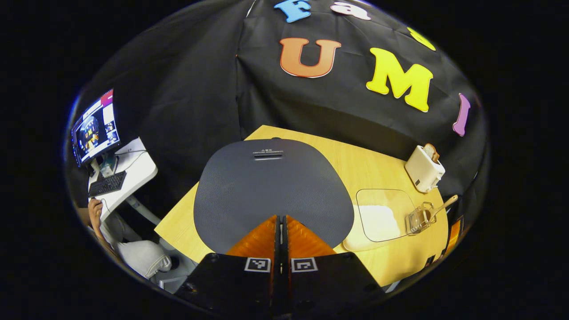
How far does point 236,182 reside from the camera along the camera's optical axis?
0.573 ft

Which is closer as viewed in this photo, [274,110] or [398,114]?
[398,114]

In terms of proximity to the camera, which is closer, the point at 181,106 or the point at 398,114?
the point at 398,114

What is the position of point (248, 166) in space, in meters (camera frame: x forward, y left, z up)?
(0.199, 0.050, -0.009)

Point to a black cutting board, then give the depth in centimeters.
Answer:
(271, 186), 17.6 centimeters

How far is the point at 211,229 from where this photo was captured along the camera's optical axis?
12.2 centimetres

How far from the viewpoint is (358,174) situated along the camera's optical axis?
1.562 ft

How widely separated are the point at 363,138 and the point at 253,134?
54.7 centimetres

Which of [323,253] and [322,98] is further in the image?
[322,98]

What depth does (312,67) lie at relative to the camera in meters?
0.49

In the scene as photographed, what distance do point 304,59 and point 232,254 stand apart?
745 millimetres

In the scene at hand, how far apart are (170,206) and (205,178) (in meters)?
1.07

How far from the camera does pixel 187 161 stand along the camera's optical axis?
30.73 inches

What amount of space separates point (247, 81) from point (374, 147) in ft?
2.63

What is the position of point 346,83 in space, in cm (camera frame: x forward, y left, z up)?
(47.6, -27.4, 37.9)

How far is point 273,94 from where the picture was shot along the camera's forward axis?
0.65 m

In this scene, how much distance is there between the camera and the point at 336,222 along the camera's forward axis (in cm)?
14.0

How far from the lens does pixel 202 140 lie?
778 millimetres
